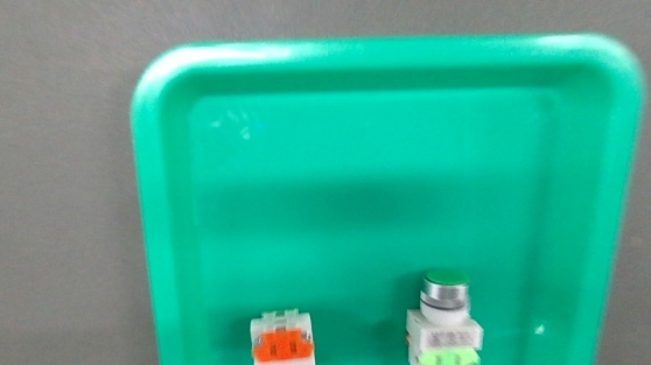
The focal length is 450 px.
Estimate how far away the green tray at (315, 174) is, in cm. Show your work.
Real size ≈ 26.1 cm
Edges: (151, 286), (610, 275)
Size in the image = sqrt((610 - 151)^2 + (286 - 275)^2) = 459 px
Distance from the camera = focal length * real size / size in the image = 450 * 26.1 / 459 = 25.6 cm
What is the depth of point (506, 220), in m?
0.28
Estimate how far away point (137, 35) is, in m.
0.24
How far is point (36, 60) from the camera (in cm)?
24.2
